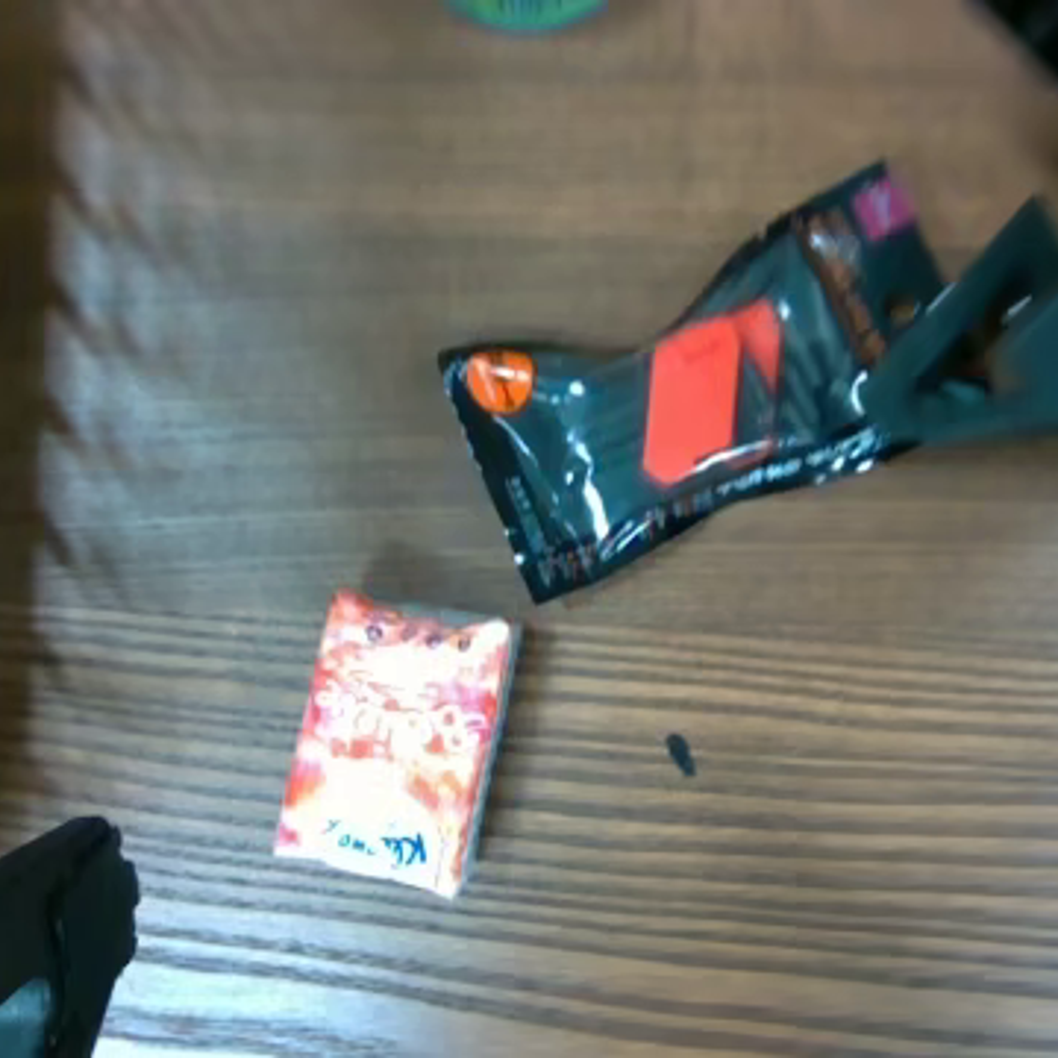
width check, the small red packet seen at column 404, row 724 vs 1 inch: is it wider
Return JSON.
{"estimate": true}
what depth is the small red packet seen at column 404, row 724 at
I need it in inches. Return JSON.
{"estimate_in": 9.7}
